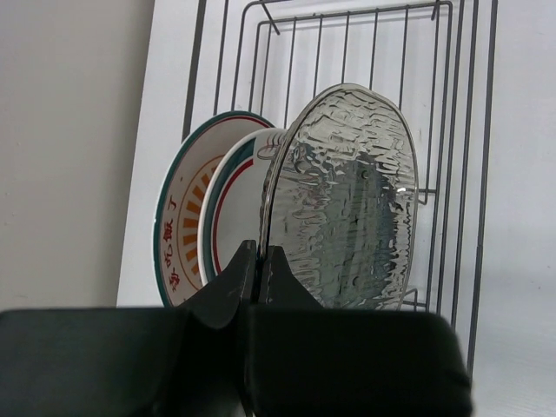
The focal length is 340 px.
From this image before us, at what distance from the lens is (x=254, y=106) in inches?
16.43

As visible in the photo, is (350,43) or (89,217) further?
(89,217)

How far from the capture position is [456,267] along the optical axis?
33.4 cm

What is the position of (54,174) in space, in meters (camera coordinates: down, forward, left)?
(-0.043, 0.386, 0.256)

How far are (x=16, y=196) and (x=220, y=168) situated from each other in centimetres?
25.7

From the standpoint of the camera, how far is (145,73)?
1.599 feet

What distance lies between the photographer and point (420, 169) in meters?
0.353

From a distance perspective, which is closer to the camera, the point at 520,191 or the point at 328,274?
the point at 328,274

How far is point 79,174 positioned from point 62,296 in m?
0.150

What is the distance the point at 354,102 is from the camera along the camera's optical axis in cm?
18.2

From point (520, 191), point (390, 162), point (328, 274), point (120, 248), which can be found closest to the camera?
point (328, 274)

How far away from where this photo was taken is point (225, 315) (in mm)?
70

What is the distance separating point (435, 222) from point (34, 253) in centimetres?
43.1

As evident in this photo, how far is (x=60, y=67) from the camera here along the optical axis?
382 millimetres

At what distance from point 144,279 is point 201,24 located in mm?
348

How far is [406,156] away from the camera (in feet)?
0.707

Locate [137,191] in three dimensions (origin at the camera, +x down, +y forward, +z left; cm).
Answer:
(-2.7, 46.6, 19.2)
